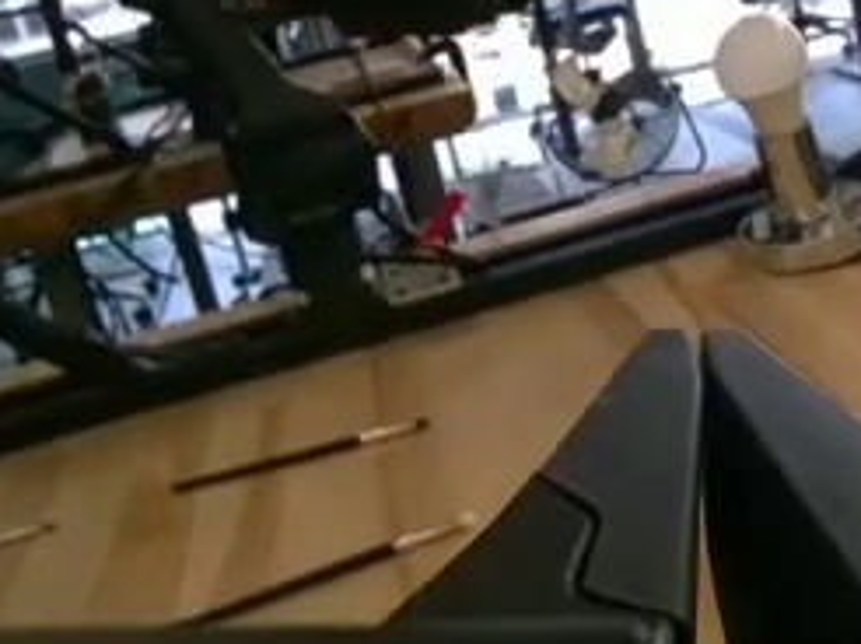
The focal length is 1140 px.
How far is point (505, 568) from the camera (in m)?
0.063
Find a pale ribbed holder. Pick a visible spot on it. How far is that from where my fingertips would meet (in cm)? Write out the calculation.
Where the fingertips would meet: pixel (715, 387), depth ≈ 10.9 cm
Pale ribbed holder: pixel (803, 232), depth ≈ 72.2 cm
Ahead = object depth - fingertip depth = 72.2 - 10.9 = 61.3 cm
Right of the fingertips ≈ 11.5 cm
Down from the fingertips ≈ 0.7 cm
Straight-line distance = √(ahead² + right² + down²) = √(61.3² + 11.5² + 0.7²) = 62.4 cm
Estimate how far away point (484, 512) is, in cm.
51.5
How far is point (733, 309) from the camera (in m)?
0.675
